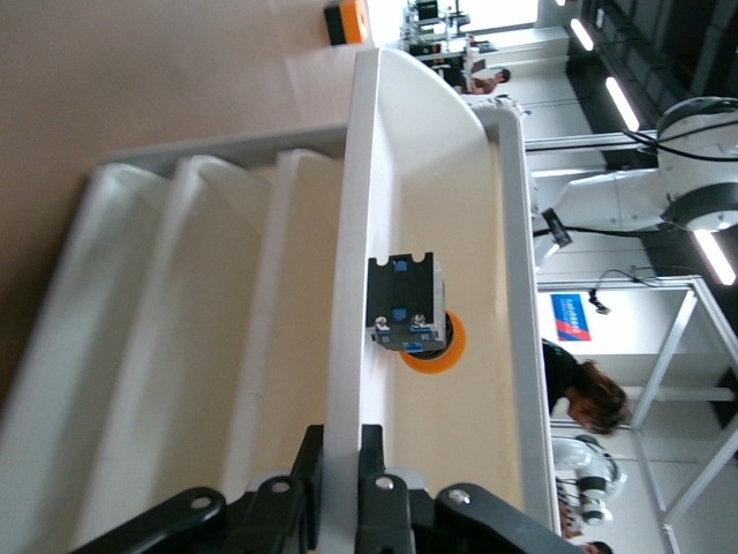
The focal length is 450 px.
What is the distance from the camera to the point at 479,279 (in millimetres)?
258

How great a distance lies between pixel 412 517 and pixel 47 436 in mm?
241

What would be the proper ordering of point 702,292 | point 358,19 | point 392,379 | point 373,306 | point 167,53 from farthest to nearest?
point 702,292
point 358,19
point 167,53
point 392,379
point 373,306

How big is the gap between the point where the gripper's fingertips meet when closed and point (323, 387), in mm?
93

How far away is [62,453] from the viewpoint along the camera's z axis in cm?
25.3

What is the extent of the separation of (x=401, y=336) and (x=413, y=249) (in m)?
0.097

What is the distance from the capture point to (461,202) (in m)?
0.269

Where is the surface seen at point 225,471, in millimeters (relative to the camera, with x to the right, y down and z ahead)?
(-69, 89, 208)

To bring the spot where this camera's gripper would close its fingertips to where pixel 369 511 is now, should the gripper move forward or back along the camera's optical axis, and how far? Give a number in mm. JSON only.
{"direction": "back", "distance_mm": 63}

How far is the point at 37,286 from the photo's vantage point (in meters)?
0.270

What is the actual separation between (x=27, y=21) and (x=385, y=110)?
0.233 m

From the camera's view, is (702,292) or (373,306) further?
(702,292)

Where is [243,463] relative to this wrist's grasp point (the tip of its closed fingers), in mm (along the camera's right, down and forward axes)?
(-50, 23, 46)

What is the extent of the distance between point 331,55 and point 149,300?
81.9 cm

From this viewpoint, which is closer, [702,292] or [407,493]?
[407,493]

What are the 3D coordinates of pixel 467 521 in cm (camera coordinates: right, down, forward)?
(2.1, 5.4, 10.0)

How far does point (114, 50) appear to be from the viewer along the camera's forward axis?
0.339 metres

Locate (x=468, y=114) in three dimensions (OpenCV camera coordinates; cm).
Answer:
(5.3, -9.2, 24.6)

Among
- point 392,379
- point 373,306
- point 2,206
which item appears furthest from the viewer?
point 2,206

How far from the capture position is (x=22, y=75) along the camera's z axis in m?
0.268

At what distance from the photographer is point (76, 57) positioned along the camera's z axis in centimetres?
30.6

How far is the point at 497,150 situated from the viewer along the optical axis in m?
0.254

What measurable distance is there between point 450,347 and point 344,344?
0.250 ft

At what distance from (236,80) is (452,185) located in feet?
1.225

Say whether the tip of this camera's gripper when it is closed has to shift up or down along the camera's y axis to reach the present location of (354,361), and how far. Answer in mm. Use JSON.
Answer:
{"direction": "up", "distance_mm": 36}

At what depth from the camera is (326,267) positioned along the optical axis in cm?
27.3

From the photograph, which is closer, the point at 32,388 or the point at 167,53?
the point at 32,388
